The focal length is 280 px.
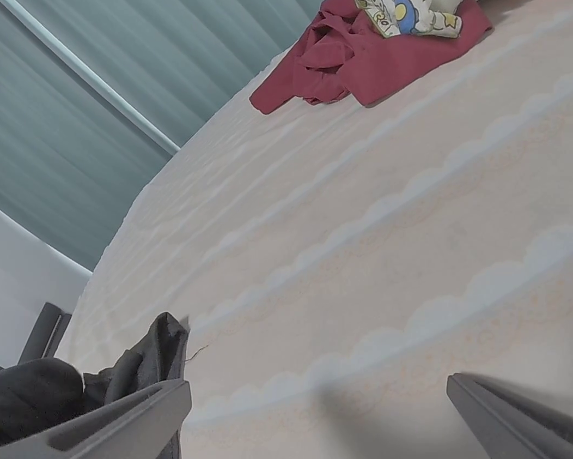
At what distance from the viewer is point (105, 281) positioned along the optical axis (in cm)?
71.3

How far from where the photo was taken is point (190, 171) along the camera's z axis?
691 millimetres

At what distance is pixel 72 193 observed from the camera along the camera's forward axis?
1.82m

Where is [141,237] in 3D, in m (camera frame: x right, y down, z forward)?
(-0.356, 0.017, 0.655)

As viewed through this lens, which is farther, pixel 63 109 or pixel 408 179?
pixel 63 109

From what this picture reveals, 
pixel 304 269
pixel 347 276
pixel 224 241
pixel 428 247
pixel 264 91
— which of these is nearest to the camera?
pixel 428 247

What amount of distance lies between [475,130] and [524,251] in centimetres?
8.9

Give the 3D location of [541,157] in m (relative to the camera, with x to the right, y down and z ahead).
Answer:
(0.123, -0.037, 0.104)

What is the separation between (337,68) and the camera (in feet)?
0.96

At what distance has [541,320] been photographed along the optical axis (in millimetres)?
73

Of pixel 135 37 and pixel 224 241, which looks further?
pixel 135 37

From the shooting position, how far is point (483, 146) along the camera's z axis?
13.3 centimetres

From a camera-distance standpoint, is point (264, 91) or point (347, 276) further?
point (264, 91)

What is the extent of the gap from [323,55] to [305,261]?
0.25m

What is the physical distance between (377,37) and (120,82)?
1679 millimetres

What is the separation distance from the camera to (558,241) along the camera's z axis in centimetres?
8.1

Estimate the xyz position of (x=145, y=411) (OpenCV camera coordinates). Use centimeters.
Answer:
(-4.2, 5.2, 6.8)

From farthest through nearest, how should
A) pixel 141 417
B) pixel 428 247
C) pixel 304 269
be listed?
pixel 304 269, pixel 428 247, pixel 141 417

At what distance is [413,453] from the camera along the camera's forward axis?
0.08 meters

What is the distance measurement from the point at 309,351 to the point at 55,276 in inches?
108.99

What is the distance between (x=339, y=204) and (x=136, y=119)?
5.798 feet

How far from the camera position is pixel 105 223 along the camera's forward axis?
2018 mm

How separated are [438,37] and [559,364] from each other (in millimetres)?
265
